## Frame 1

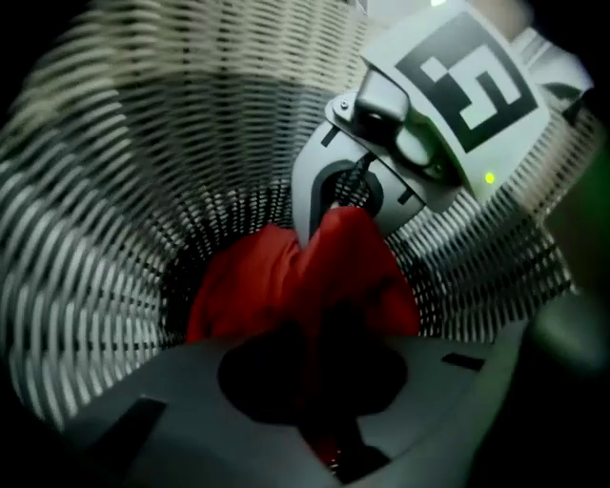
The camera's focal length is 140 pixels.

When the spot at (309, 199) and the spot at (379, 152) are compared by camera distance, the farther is the spot at (309, 199).
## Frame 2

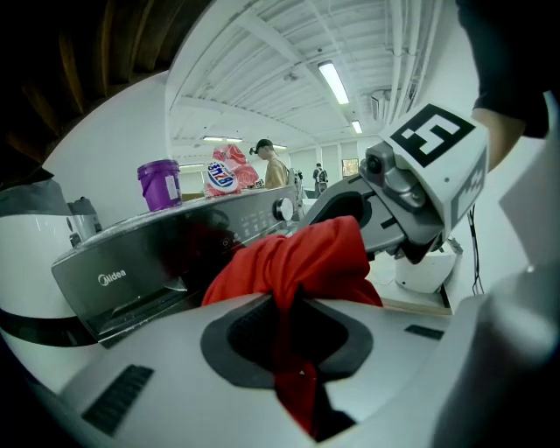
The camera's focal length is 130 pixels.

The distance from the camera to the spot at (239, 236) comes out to twenty-six centimetres.
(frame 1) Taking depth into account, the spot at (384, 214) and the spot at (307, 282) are eight centimetres apart.
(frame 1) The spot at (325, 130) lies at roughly eight centimetres from the camera.
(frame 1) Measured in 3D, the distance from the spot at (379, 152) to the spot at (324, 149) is three centimetres.
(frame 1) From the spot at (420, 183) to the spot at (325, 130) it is seven centimetres.
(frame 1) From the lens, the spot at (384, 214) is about ten centimetres away.
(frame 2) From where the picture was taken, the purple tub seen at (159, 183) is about thirty-five centimetres away.
